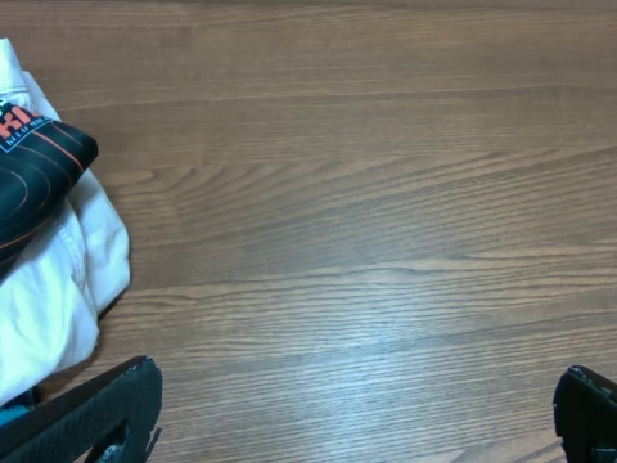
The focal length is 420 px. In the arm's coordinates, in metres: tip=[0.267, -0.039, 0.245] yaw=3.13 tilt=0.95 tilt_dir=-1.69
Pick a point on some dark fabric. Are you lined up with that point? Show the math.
Dark fabric: pixel (21, 154)
Spot straight below the gripper: (312, 431)
Offset right in the picture ≈ -0.207 m
Offset up in the picture ≈ 0.160 m
Picture right, in the arm's axes = (cos(yaw), sin(yaw)) = (cos(3.13), sin(3.13)) = (-1.000, 0.012)
Picture up, in the arm's axes = (-sin(yaw), cos(yaw)) = (-0.012, -1.000)
Move = offset right · picture right + offset up · picture up = -0.207 · (-1.000, 0.012) + 0.160 · (-0.012, -1.000) = (0.205, -0.162) m
Target = tip + move = (0.267, -0.039) + (0.205, -0.162) = (0.472, -0.201) m
Distance to move = √(0.205² + (-0.162)²) = 0.261 m
Lined up (within 0.02 m)? 0.261 ≥ 0.02, so no
